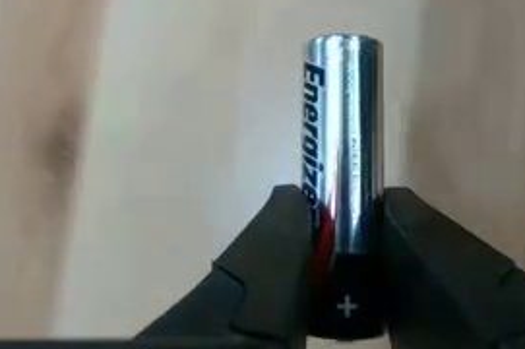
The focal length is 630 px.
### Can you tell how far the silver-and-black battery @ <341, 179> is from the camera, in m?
Roughly 0.098 m

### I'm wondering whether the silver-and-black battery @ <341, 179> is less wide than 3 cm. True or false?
True

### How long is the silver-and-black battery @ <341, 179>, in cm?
Roughly 4.7 cm

